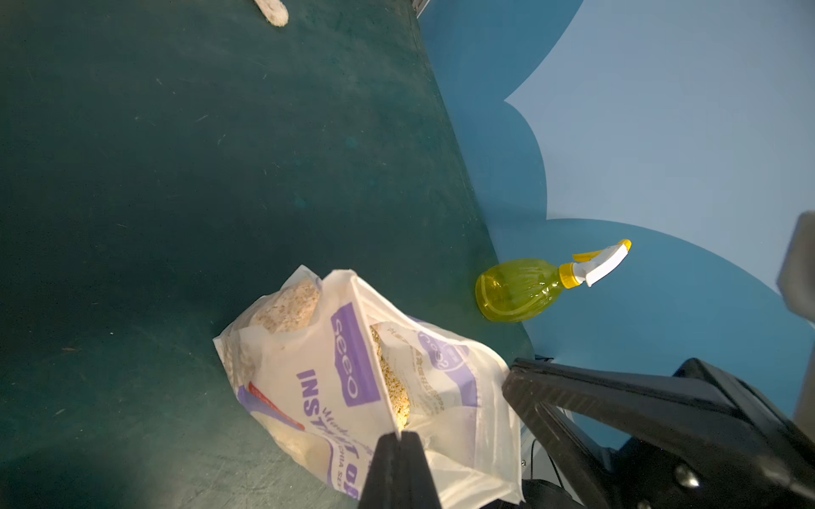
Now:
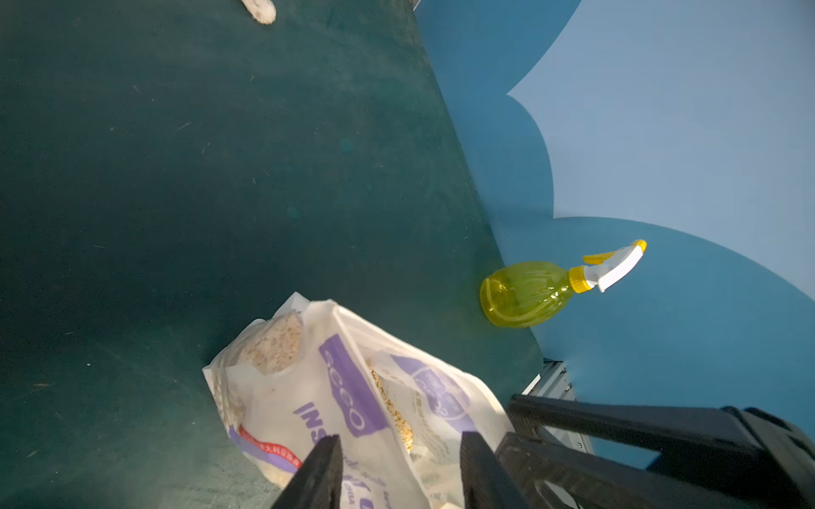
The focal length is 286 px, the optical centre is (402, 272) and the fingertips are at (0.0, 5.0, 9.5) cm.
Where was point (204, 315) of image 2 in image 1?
[216, 294]
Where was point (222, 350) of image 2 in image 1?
[232, 323]
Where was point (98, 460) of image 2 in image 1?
[119, 421]
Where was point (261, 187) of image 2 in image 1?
[271, 178]
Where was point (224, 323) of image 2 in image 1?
[234, 302]
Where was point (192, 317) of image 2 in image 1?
[205, 295]
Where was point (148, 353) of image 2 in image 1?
[166, 326]
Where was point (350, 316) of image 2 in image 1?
[365, 287]
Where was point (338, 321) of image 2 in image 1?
[354, 290]
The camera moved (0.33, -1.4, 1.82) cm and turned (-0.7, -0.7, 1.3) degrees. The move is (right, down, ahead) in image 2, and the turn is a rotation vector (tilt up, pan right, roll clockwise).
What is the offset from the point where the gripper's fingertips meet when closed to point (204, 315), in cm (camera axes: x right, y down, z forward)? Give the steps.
In image 1: (216, 294)
Lens distortion: small, but non-square pixels can throw off triangulation
Depth by eye ≈ 23.1 cm
Right of the camera ≈ -16.0 cm
Down from the camera ≈ 3.2 cm
From the fingertips = (right, down, depth) − fingertips = (-16.0, 3.2, 23.1) − (0.0, 5.0, 9.5) = (-16.0, -1.8, 13.6) cm
Between the fingers? no
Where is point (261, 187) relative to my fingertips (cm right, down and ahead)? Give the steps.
In image 1: (271, 178)
Lens distortion: small, but non-square pixels can throw off triangulation
Depth by eye ≈ 27.7 cm
Right of the camera ≈ -13.7 cm
Down from the camera ≈ -7.7 cm
From the fingertips = (right, down, depth) − fingertips = (-13.7, -7.7, 27.7) − (0.0, 5.0, 9.5) = (-13.7, -12.7, 18.2) cm
Between the fingers? no
